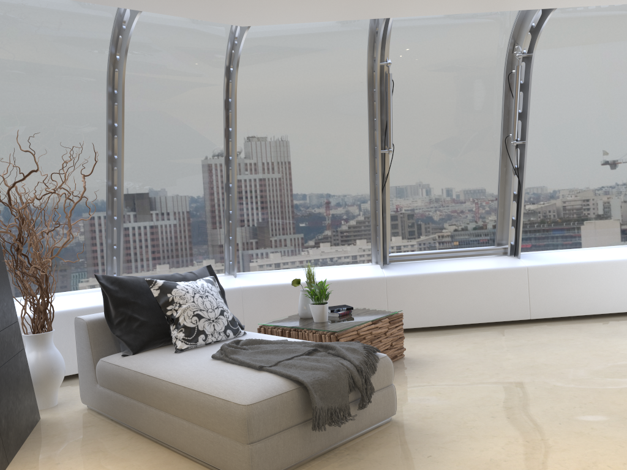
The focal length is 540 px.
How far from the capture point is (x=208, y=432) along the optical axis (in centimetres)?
282

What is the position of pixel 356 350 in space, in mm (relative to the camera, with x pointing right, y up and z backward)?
(257, -686, -3229)

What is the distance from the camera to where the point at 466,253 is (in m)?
6.16

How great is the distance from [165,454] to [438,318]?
352 cm

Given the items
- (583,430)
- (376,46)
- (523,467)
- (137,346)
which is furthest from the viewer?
(376,46)

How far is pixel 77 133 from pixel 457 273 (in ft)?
13.2

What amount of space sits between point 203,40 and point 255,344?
3.16 m

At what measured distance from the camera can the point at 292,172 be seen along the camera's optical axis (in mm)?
5956

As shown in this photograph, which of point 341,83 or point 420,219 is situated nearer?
point 341,83

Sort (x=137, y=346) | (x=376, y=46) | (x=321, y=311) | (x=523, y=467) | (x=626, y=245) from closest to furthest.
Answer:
(x=523, y=467) → (x=137, y=346) → (x=321, y=311) → (x=376, y=46) → (x=626, y=245)

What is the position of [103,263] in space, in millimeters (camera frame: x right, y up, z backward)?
(-2097, -285, -5430)

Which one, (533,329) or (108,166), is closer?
(108,166)

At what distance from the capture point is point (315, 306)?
4.55m

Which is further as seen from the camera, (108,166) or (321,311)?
(108,166)

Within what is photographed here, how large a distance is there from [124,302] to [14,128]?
2.04 metres

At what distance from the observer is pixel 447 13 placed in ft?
14.6

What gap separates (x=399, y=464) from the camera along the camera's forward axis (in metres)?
2.78

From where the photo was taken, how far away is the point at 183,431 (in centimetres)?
299

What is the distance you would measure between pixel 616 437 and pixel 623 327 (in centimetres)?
294

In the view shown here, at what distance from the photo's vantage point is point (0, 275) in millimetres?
3213

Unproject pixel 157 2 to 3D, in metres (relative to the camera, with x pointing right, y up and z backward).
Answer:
(-1.11, 1.66, -3.86)

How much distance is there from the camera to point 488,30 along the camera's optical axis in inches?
215

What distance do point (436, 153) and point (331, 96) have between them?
4.32 feet
